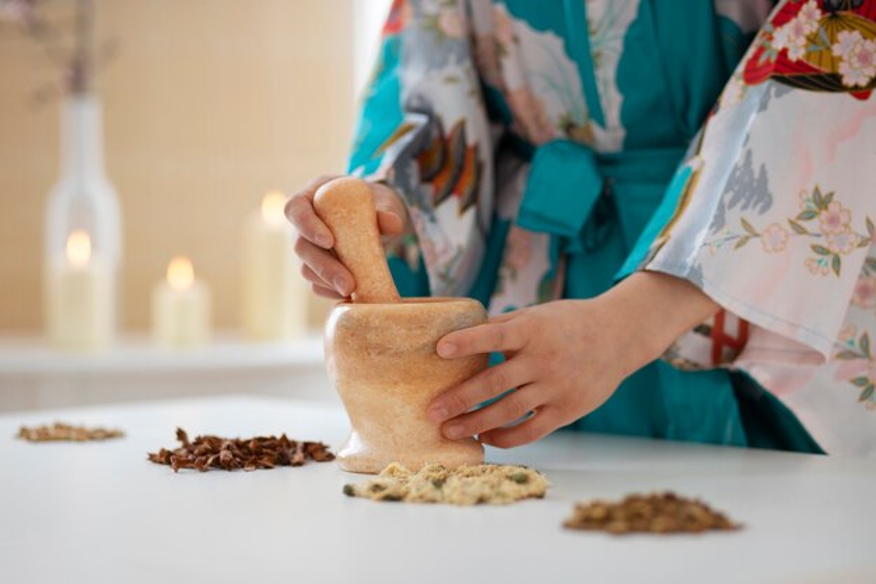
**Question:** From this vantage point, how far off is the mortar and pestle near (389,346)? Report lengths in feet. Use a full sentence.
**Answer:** The depth of the mortar and pestle near (389,346) is 4.1 ft.

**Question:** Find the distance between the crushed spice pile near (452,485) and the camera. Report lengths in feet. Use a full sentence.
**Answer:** The estimated depth of the crushed spice pile near (452,485) from the camera is 3.8 ft.

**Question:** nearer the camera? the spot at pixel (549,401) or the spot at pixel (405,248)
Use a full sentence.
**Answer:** From the camera's viewpoint, the closer of the spot at pixel (549,401) and the spot at pixel (405,248) is the spot at pixel (549,401).

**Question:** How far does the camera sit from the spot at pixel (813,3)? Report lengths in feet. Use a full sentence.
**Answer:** The camera sees the spot at pixel (813,3) at a depth of 4.8 ft.

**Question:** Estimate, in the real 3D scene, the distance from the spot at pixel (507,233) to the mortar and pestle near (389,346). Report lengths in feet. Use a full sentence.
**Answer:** The mortar and pestle near (389,346) lies at a distance from the spot at pixel (507,233) of about 1.6 ft.

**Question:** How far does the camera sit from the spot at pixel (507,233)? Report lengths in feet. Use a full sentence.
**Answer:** The spot at pixel (507,233) lies at roughly 5.7 ft from the camera.

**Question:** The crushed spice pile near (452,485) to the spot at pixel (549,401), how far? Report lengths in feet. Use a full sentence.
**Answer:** Measured in 3D, the distance from the crushed spice pile near (452,485) to the spot at pixel (549,401) is 0.6 ft.

